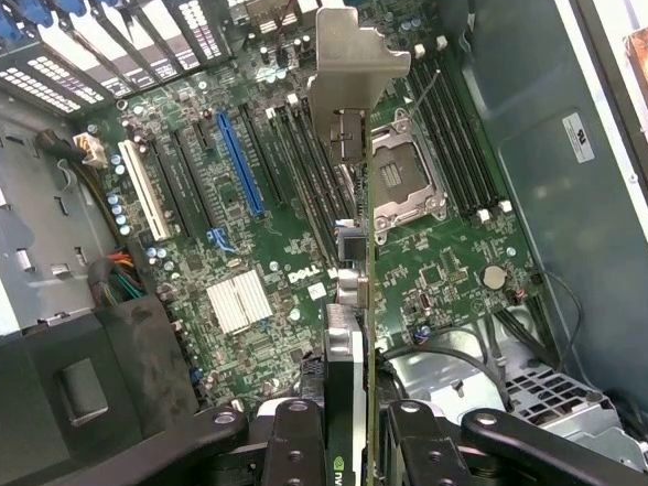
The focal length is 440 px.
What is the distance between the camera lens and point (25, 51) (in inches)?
10.23

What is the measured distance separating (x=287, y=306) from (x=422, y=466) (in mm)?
292

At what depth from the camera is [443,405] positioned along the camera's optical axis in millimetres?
293

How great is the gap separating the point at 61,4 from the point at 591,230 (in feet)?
1.159

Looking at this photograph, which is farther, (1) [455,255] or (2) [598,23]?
(1) [455,255]

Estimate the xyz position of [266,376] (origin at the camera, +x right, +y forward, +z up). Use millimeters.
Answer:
(-49, 368, -113)

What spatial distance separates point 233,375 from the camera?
367 mm

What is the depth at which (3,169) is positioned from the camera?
259 millimetres

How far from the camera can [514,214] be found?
1.227 feet

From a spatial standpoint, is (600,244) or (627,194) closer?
(627,194)

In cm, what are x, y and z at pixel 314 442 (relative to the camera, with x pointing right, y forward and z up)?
(-0.2, 8.9, -4.1)

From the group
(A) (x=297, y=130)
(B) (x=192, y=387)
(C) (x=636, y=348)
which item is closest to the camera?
(C) (x=636, y=348)

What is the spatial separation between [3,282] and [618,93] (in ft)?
1.104

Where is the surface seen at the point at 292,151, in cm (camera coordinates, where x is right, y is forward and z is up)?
(-2.7, 36.7, 7.7)

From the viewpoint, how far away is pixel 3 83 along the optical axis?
28.1cm

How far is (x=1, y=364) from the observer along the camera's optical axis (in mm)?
219

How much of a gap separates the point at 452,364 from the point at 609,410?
0.118 meters

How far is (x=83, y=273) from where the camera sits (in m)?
0.300

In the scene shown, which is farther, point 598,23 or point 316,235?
point 316,235

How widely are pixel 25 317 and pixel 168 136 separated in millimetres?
192

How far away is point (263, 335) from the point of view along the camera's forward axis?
36.8 centimetres

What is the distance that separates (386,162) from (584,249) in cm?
16.4

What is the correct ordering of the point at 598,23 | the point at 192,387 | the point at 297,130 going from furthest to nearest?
the point at 297,130
the point at 192,387
the point at 598,23
